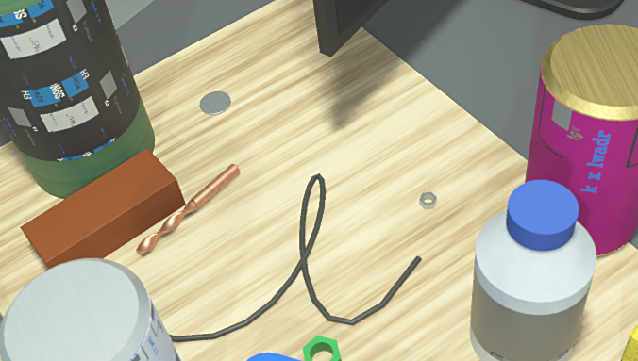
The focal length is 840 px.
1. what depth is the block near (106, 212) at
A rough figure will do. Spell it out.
five hundred ten millimetres
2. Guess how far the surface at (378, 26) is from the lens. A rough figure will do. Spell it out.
six hundred thirty-five millimetres
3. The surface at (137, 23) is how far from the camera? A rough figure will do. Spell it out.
six hundred sixty-nine millimetres
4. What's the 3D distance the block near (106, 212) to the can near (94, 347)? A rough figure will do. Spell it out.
one hundred eighty millimetres
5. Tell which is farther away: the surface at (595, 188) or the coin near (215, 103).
the coin near (215, 103)
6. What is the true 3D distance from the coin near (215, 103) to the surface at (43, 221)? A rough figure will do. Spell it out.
one hundred fifty-one millimetres
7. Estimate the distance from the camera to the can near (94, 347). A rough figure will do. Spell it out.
three hundred forty-one millimetres
